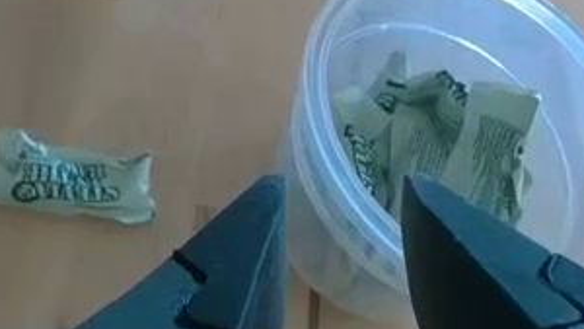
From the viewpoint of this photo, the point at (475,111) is 179 millimeters away.
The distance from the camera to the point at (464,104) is 182 millimeters.
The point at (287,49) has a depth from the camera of 265 millimeters.
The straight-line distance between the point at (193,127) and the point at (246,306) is 174 millimeters.
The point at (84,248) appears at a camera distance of 207 millimeters.
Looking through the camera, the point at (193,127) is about 237 millimeters away.
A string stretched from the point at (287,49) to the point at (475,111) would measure 108 millimeters.
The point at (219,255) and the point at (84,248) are 143 millimeters apart.
